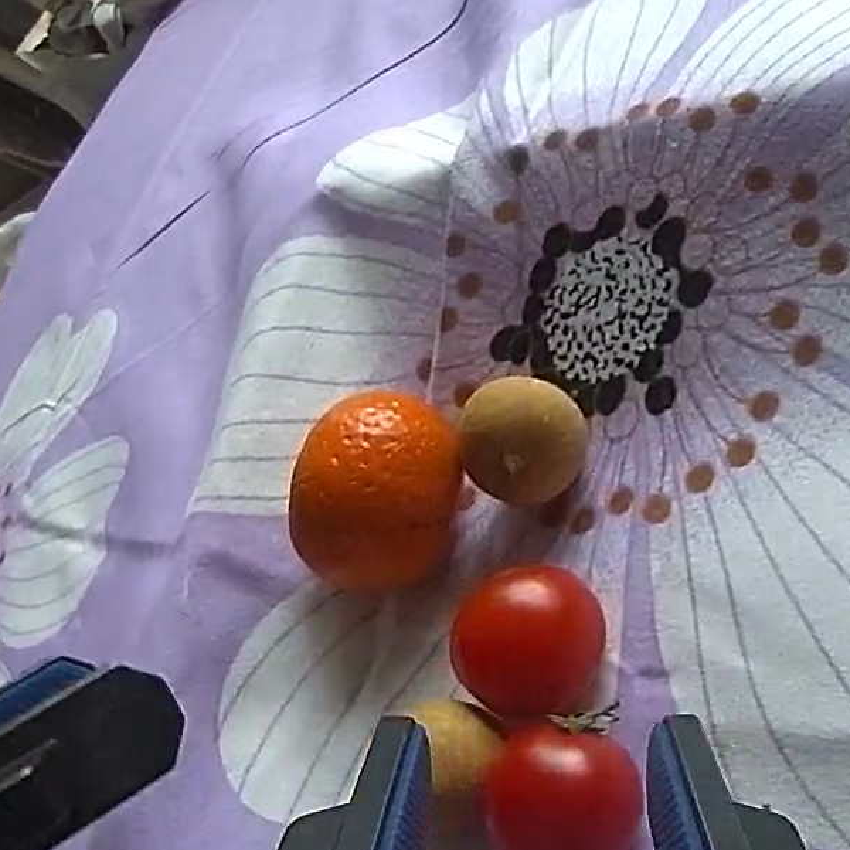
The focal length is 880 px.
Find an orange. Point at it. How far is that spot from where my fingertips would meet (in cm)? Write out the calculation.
Where the fingertips would meet: at (544, 758), depth: about 12.9 cm
Orange: at (378, 469), depth: about 17.1 cm
Ahead = object depth - fingertip depth = 17.1 - 12.9 = 4.2 cm
Right of the fingertips: about -3.2 cm
Down from the fingertips: about -4.6 cm
Distance = sqrt(ahead^2 + right^2 + down^2) = sqrt(4.2^2 + (-3.2)^2 + (-4.6)^2) = 7.0 cm
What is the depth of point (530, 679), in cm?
15.5
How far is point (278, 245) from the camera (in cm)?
23.0
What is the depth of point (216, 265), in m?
0.302
